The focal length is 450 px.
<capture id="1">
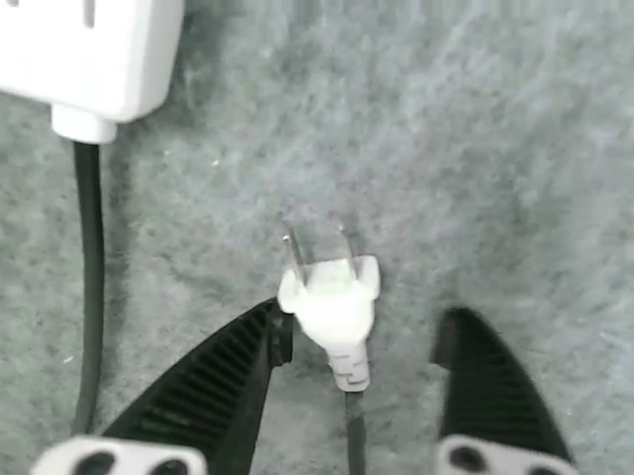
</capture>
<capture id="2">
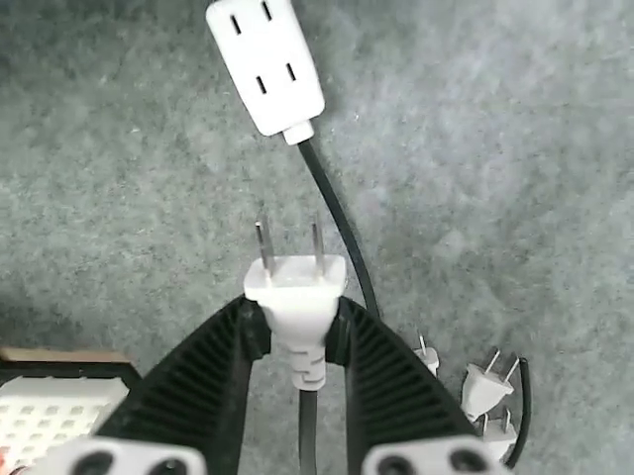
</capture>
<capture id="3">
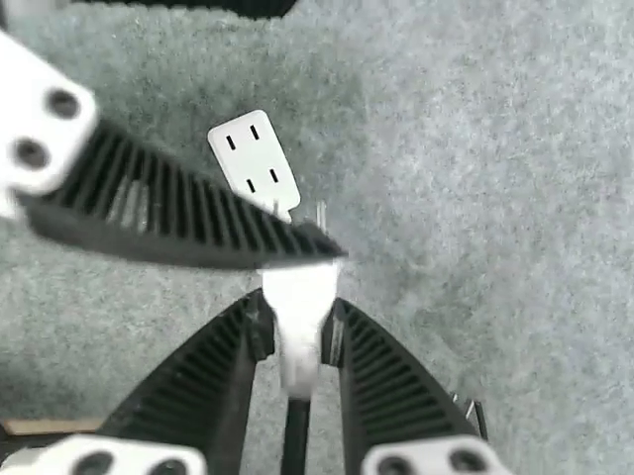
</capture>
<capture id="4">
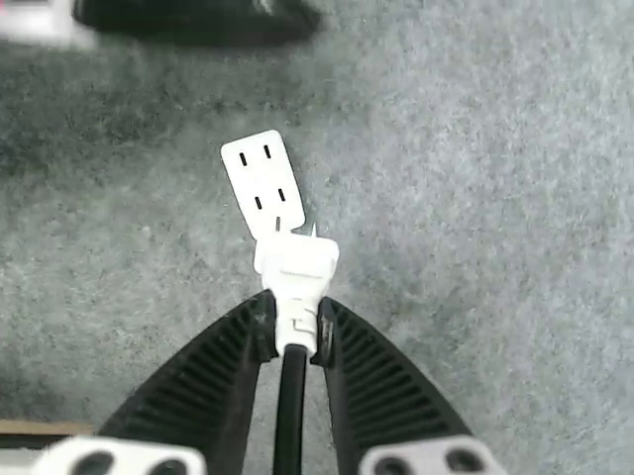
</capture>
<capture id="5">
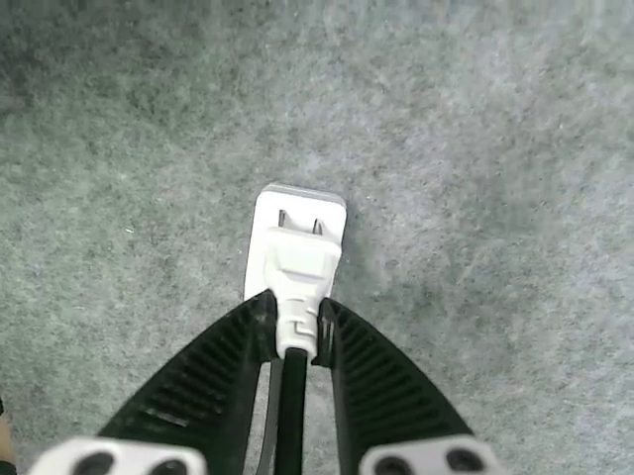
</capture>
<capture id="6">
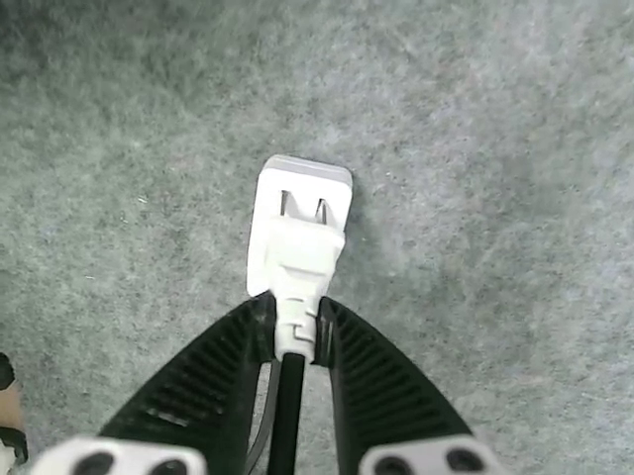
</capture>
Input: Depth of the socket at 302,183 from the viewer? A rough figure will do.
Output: Approx. 15cm.
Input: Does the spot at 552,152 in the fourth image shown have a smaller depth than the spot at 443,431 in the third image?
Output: No.
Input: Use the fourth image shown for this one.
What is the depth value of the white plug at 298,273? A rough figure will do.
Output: Approx. 13cm.
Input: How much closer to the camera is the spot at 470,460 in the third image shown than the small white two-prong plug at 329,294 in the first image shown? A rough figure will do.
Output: 4cm.
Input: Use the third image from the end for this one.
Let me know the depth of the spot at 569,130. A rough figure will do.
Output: Approx. 27cm.
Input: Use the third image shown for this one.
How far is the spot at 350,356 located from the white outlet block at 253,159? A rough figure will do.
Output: Approx. 16cm.
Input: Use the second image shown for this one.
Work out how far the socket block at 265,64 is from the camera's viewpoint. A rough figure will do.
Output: Approx. 17cm.
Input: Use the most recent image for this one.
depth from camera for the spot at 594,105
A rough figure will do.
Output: Approx. 16cm.
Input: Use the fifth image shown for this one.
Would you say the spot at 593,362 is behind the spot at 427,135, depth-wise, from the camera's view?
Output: Yes.
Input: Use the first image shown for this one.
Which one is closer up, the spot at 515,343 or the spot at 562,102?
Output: The spot at 562,102.
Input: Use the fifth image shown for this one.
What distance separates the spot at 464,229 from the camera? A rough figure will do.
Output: Approx. 18cm.
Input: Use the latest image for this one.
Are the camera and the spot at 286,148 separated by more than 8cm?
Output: Yes.
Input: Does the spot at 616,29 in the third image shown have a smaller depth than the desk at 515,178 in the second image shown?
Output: No.
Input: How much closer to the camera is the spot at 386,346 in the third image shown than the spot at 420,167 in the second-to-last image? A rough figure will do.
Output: 6cm.
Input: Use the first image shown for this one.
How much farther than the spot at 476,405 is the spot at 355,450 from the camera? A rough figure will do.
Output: Approx. 7cm.
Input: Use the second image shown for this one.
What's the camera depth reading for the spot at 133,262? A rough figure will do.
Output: Approx. 21cm.
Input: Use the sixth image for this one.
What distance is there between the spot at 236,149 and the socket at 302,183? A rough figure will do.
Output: Approx. 3cm.
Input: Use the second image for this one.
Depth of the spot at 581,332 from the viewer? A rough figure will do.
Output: Approx. 25cm.
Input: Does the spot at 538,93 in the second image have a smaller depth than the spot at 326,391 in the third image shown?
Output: Yes.
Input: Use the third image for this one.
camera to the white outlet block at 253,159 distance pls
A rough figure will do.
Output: Approx. 24cm.
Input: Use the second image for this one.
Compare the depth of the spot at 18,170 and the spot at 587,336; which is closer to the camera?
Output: The spot at 18,170.
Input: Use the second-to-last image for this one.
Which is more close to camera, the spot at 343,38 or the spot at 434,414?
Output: The spot at 434,414.
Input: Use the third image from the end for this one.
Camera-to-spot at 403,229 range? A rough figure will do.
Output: Approx. 26cm.
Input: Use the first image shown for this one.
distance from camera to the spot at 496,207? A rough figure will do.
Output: Approx. 12cm.
